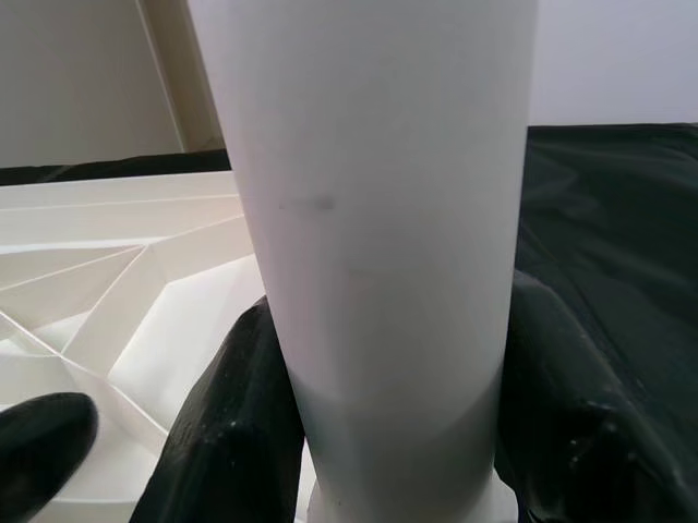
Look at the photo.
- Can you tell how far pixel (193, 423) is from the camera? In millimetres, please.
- Around 58 mm.
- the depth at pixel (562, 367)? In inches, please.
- Around 2.2 in.
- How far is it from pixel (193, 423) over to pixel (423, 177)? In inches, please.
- Around 1.7 in.
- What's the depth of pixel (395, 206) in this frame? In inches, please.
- Around 2.0 in.
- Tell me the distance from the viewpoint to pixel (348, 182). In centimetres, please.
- Around 5.0 cm.
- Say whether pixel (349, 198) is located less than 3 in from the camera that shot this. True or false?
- True.
